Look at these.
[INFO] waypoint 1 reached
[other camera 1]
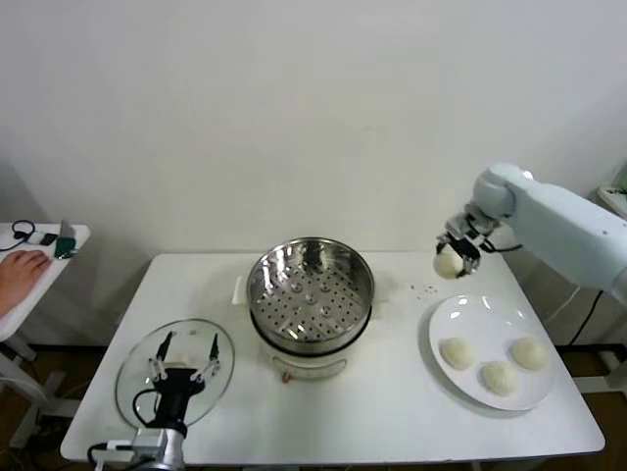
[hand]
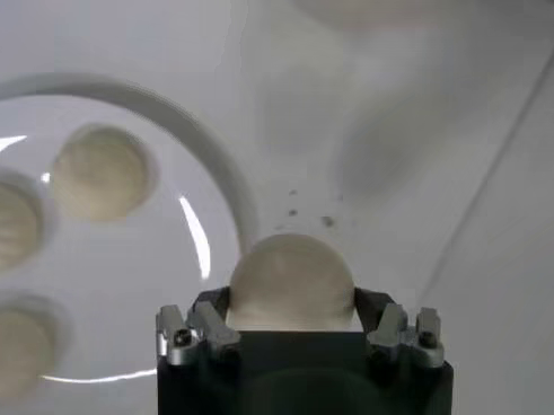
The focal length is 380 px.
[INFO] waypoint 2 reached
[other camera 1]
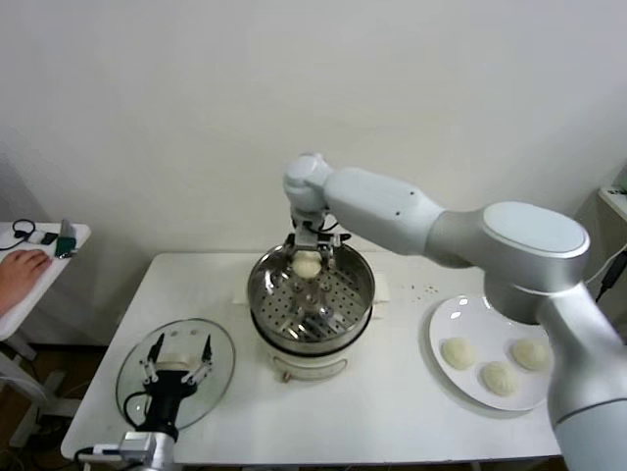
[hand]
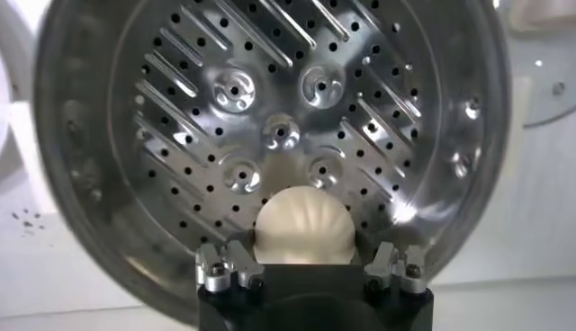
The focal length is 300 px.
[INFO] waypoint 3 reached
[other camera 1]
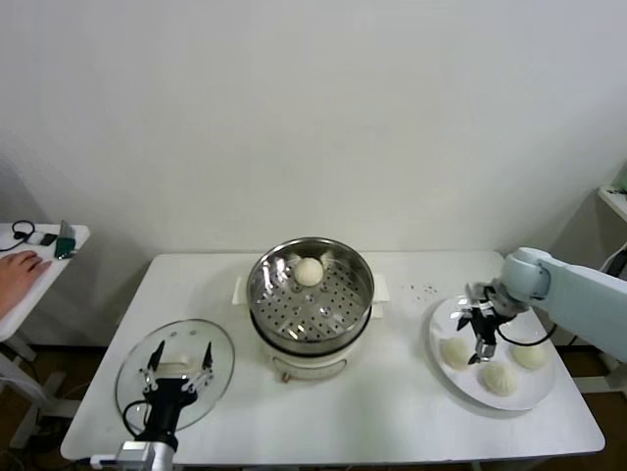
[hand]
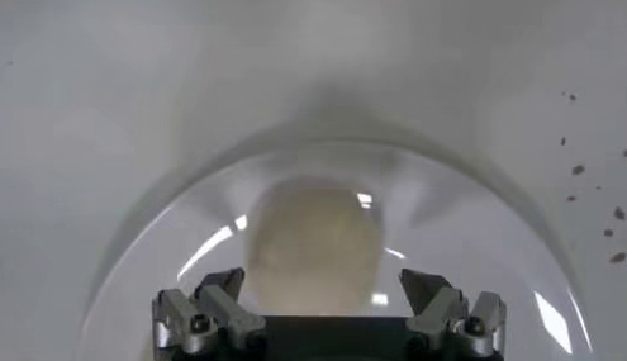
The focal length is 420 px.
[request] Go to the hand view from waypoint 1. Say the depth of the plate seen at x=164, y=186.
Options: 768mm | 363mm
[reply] 363mm
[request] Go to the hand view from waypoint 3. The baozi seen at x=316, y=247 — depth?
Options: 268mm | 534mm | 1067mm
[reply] 268mm
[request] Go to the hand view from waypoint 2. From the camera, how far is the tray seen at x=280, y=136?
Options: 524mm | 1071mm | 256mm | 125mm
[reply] 256mm
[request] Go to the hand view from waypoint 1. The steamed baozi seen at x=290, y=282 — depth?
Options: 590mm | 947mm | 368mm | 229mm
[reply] 229mm
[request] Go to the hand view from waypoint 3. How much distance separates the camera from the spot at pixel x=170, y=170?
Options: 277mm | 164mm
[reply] 277mm
